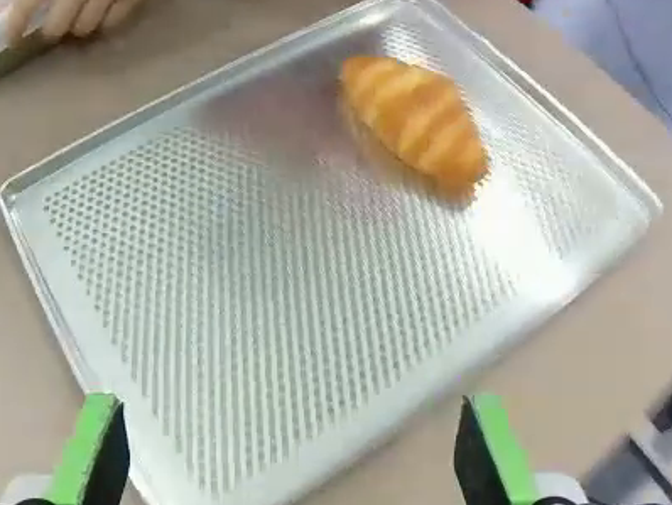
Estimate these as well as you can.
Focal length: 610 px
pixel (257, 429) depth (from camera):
35.0 cm
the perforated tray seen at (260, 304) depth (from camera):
38.9 cm
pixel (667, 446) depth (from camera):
112.6 cm
